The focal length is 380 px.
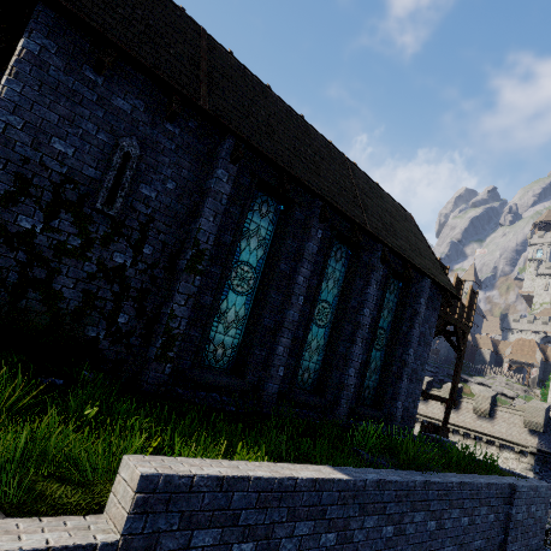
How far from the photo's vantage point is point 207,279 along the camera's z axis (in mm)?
8881

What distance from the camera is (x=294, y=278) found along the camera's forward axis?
10301 millimetres

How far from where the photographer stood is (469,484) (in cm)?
776

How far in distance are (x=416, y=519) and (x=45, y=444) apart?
6.09 metres

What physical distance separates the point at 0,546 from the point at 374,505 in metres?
4.85

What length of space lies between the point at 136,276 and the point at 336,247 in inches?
238

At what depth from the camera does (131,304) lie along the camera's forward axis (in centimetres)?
806

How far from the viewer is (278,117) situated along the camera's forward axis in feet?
37.6

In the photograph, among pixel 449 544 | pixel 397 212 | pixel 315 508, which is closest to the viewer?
pixel 315 508

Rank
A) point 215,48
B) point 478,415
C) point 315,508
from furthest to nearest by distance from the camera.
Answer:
1. point 478,415
2. point 215,48
3. point 315,508

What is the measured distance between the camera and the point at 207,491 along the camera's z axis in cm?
396

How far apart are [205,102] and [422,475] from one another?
29.0 feet

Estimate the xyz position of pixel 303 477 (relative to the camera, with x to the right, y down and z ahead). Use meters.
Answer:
(0.37, 2.63, 4.81)

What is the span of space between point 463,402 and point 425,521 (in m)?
30.0

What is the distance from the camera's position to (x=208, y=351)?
914 cm

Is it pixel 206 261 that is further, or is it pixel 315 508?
pixel 206 261

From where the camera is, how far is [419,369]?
1472 centimetres

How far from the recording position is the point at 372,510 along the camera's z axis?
18.6 feet

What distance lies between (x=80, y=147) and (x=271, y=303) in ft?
17.2

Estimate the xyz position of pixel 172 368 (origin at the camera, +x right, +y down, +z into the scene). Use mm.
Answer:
(-2200, 2038, 8348)

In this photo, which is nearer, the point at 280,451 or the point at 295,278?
the point at 280,451

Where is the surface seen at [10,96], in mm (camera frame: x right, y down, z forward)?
(-4367, -2922, 6961)

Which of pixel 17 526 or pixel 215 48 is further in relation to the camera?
pixel 215 48
